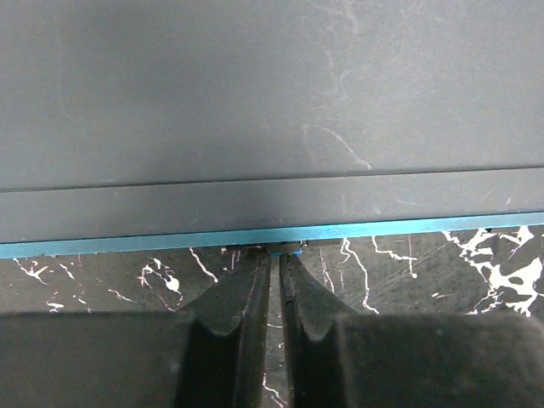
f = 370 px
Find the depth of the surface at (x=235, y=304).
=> Approximately 0.084 m.
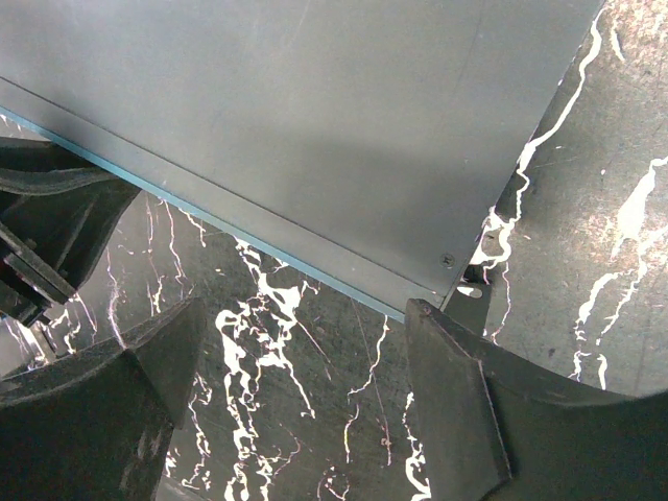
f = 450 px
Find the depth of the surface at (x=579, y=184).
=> Approximately 0.178 m.
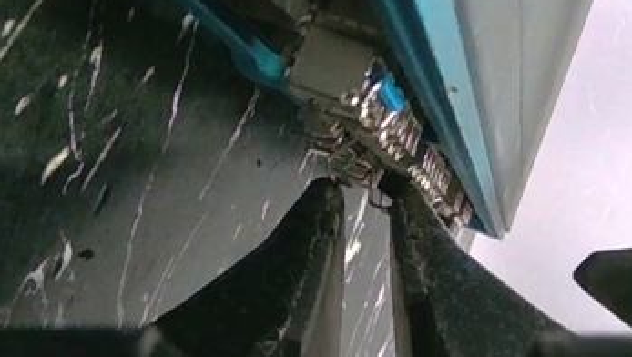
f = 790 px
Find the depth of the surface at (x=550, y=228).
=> Approximately 0.744 m.
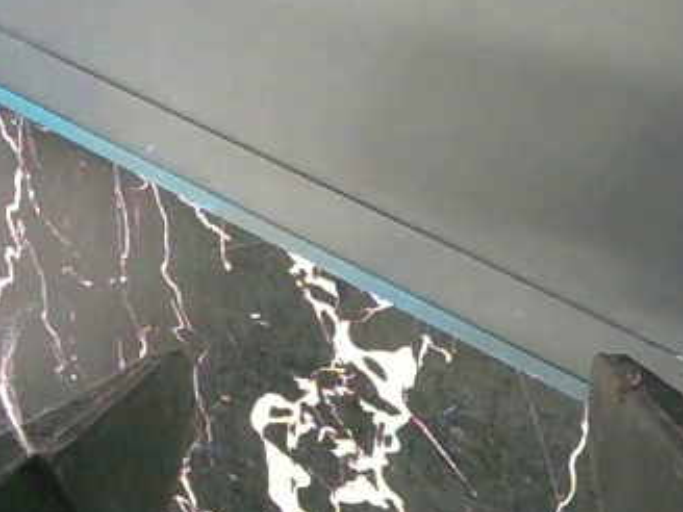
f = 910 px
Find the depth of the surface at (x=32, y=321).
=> Approximately 0.350 m.
